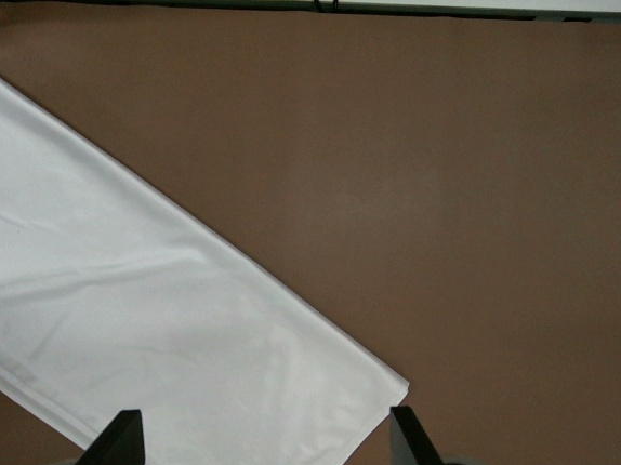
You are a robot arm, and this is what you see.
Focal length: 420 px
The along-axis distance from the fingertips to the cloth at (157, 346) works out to 319 mm.
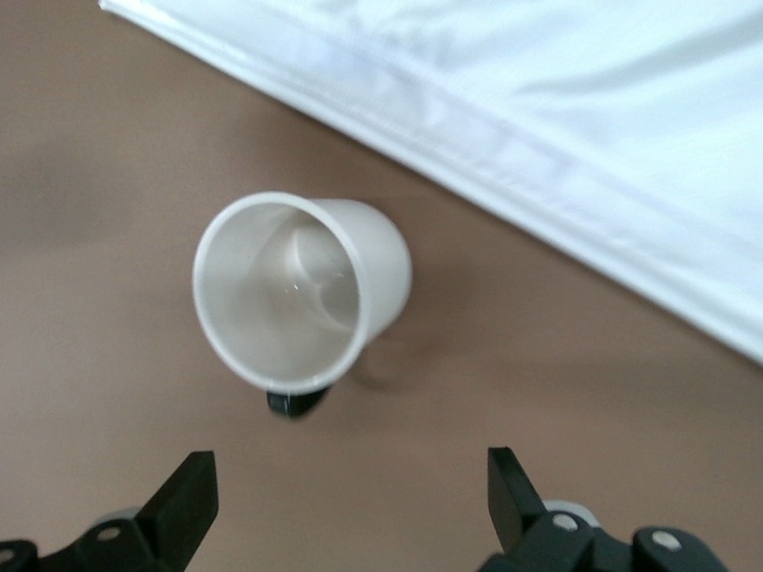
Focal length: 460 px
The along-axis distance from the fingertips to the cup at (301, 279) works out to 137 mm.
